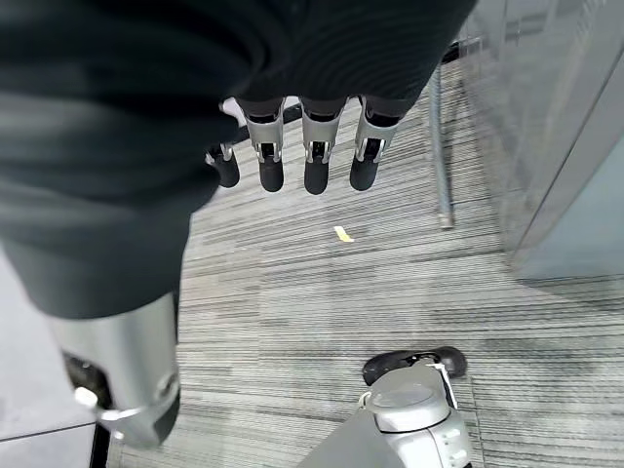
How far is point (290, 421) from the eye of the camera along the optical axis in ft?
2.222

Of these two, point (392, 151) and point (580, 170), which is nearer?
point (580, 170)

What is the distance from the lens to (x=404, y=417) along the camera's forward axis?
0.296m

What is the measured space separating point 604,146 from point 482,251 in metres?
0.433

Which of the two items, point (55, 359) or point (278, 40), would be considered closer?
point (278, 40)

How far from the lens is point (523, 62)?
30.9 cm

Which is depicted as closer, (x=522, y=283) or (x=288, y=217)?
(x=522, y=283)

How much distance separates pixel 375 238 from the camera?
0.691m

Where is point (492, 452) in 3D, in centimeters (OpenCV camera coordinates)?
(32.2, 33.7, 50.3)

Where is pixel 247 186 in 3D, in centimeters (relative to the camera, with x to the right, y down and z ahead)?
(-15.1, -18.5, 92.2)

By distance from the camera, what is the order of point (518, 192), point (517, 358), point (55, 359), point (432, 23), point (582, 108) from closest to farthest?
point (432, 23) → point (582, 108) → point (518, 192) → point (517, 358) → point (55, 359)

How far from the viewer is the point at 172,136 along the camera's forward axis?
4.9 cm

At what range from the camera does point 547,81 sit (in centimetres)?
25.7

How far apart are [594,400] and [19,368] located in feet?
3.894

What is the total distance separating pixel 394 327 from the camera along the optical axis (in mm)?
624

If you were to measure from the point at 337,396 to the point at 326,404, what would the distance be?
0.032 metres

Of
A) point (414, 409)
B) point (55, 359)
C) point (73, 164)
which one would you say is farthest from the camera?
point (55, 359)

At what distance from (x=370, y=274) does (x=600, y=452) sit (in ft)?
1.466

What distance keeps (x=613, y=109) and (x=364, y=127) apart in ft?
0.493

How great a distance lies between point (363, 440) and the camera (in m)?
0.286

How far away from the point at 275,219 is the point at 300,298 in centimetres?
23.4

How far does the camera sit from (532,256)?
15.83 inches

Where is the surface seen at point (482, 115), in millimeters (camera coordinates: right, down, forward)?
(334, -240, 557)
